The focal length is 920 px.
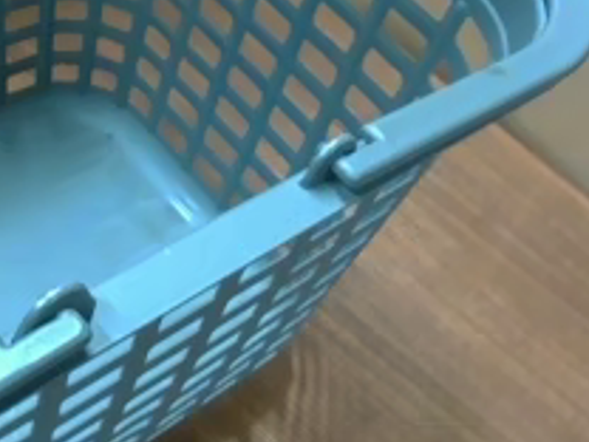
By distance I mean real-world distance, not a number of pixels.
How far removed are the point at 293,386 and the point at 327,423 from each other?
0.098 feet

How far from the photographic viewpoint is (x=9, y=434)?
0.916ft

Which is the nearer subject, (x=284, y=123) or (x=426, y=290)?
(x=284, y=123)

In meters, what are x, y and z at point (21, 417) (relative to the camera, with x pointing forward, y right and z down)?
(0.269, -0.083, 0.060)

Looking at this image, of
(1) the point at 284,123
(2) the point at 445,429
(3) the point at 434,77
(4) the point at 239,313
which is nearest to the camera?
(4) the point at 239,313

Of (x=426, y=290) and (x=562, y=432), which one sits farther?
(x=426, y=290)

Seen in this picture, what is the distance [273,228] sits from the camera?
254 mm

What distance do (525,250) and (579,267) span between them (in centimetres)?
4.2

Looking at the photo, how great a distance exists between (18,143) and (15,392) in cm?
38.4

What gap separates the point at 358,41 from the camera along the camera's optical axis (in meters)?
0.447

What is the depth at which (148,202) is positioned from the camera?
567mm

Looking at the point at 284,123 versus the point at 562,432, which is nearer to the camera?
the point at 284,123

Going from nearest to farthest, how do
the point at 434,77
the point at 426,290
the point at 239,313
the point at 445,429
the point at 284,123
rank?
the point at 239,313
the point at 434,77
the point at 284,123
the point at 445,429
the point at 426,290

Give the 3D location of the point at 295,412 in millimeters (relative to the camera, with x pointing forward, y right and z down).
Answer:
(534, 0, 113)

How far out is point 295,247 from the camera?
0.334 metres

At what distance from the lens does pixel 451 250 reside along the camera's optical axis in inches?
25.66

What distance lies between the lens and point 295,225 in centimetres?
25.7

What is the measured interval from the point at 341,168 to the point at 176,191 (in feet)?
1.065

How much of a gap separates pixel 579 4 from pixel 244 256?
18.2 centimetres

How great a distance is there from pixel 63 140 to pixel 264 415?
21.3 cm

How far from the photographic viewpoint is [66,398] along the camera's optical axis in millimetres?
286

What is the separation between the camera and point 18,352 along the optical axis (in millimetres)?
200

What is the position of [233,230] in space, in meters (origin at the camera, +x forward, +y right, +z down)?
(0.249, -0.017, 0.003)
